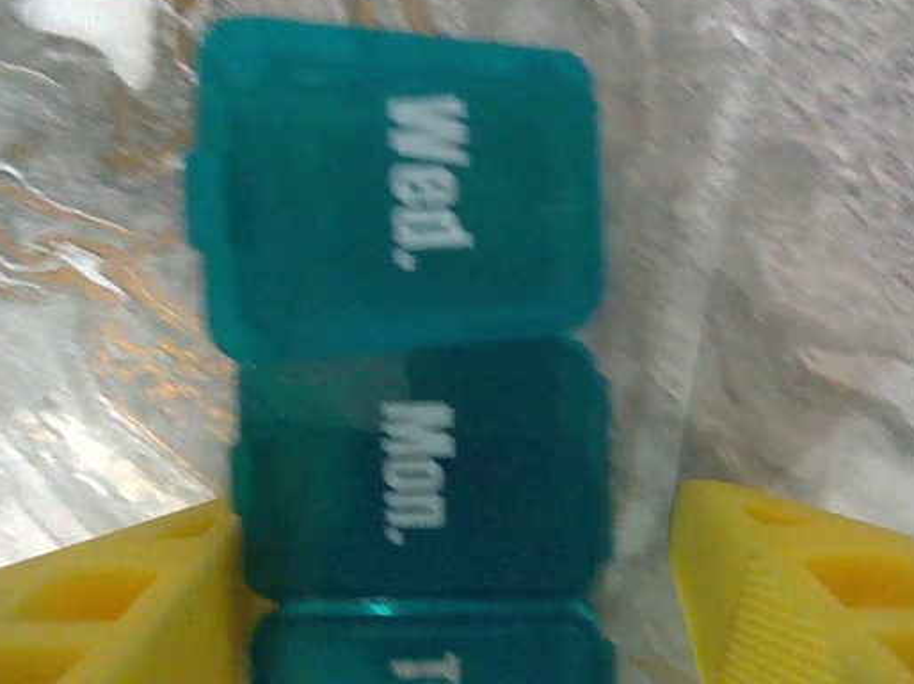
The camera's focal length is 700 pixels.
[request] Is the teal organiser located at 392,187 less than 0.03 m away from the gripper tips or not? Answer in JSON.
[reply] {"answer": false}
